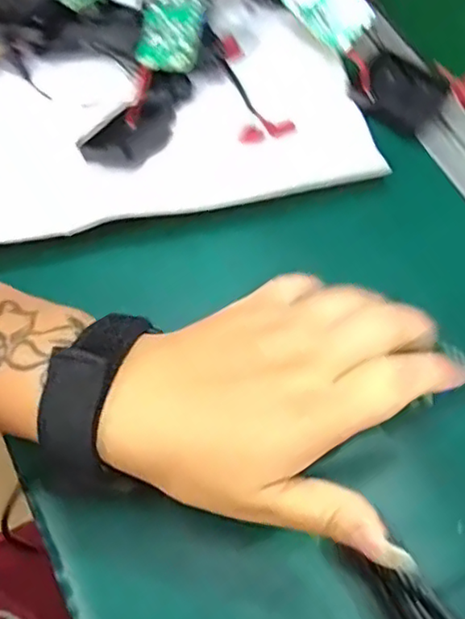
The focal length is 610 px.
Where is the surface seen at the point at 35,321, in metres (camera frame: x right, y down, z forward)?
(-0.077, 0.005, 0.248)

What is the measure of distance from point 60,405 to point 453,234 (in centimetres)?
25.4

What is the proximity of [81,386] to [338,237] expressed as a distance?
201 mm

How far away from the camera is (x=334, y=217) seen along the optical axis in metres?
0.363

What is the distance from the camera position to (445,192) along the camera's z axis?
359 millimetres

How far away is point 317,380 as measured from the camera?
22.6 centimetres

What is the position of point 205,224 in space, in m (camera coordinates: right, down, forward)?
(-0.016, -0.050, 0.362)

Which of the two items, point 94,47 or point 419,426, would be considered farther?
point 94,47

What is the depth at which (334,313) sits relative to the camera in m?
0.242

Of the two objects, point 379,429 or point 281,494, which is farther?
point 379,429

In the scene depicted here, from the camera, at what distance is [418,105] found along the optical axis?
0.384 metres

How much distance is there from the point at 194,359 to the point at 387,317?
7.8cm

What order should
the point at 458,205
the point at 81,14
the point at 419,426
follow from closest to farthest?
the point at 419,426 → the point at 458,205 → the point at 81,14

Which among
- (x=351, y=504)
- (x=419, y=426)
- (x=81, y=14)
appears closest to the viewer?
(x=351, y=504)

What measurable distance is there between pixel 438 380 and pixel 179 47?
270 millimetres

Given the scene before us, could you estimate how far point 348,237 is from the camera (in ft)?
1.210

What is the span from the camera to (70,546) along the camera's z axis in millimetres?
302

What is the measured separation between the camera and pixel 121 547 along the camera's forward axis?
0.305 metres

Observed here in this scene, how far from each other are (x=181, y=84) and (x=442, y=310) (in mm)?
227

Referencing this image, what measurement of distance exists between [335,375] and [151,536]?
144 millimetres

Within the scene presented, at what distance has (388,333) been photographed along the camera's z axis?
0.236 metres

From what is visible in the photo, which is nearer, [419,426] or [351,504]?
[351,504]

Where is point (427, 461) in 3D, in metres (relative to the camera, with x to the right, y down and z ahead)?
(0.100, 0.078, 0.307)
